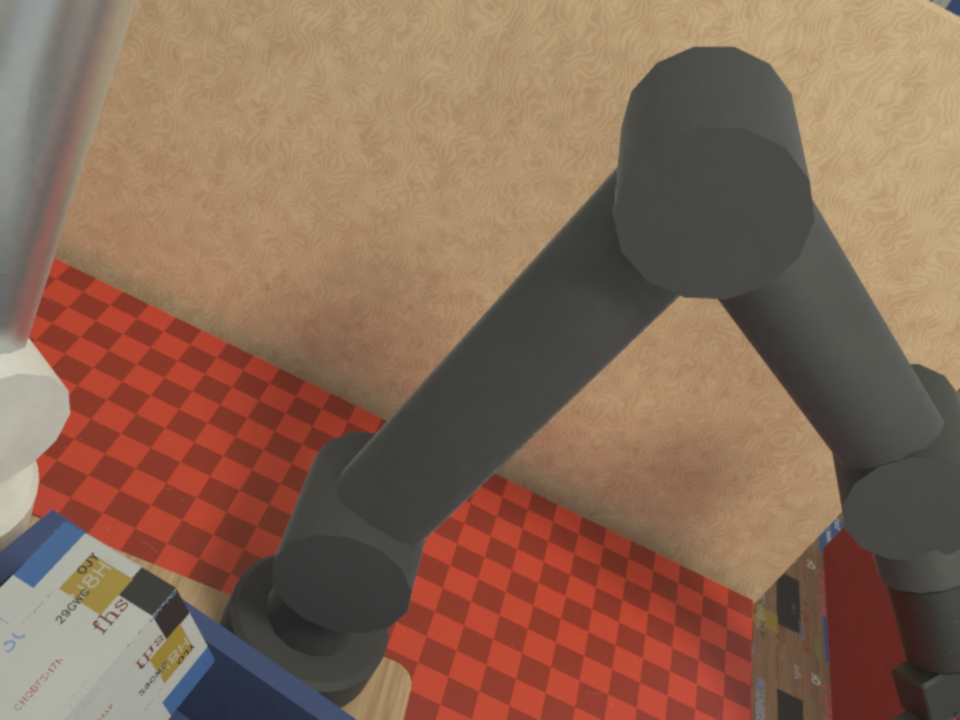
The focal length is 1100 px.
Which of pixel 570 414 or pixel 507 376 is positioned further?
pixel 570 414

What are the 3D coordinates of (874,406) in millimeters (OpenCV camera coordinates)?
(199, 23, 553)

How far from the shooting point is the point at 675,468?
88.2 centimetres

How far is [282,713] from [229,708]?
37 mm

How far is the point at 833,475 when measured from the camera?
0.85 m

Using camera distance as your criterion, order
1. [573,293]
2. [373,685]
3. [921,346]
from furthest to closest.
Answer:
1. [921,346]
2. [373,685]
3. [573,293]

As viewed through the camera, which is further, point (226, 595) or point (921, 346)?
point (921, 346)

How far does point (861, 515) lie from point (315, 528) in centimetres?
30.1

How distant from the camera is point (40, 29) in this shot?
1.490ft

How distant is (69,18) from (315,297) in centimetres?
42.1

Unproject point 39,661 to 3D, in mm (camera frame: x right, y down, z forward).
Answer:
(-181, 124, 450)

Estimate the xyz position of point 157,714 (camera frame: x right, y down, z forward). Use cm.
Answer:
(-14.6, 16.0, 49.6)

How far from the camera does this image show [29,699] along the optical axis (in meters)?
0.44

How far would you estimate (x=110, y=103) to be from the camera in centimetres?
80.5

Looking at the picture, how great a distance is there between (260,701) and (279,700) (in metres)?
0.01

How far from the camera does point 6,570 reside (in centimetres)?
57.8

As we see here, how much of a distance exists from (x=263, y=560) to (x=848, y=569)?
2.01 m

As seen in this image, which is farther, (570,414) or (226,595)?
(570,414)

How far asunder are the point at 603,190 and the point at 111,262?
539 mm

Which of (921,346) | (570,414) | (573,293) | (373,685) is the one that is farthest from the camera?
(570,414)

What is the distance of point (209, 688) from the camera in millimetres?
616

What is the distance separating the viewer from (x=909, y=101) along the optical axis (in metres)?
0.68

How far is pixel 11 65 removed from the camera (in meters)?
0.46
